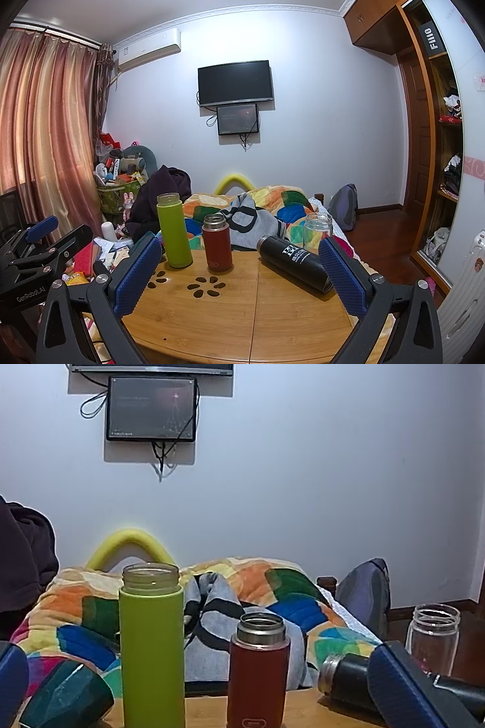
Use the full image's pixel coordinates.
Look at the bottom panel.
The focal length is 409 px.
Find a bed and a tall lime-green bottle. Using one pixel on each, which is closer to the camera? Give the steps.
Bed: pixel (265, 592), depth ≈ 108.3 cm
Tall lime-green bottle: pixel (152, 655), depth ≈ 36.4 cm
Compare the depths: 36.4 < 108.3
Closer: tall lime-green bottle
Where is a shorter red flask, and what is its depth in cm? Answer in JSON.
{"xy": [258, 675], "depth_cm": 37.7}
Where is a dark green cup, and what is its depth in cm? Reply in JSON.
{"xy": [65, 708], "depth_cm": 34.5}
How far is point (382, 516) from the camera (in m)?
2.090
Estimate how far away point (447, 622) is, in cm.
41.4
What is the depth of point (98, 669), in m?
0.760
